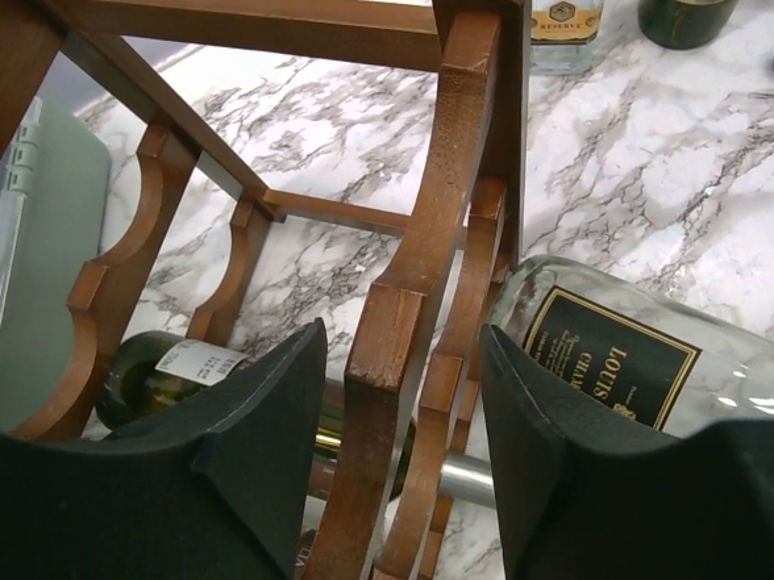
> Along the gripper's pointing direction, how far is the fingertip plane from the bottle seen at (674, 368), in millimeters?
about 38 mm
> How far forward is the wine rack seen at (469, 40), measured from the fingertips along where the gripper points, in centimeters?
about 7.3 cm
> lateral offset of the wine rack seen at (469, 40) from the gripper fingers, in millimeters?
right by 20 mm
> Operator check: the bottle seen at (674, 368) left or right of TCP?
right
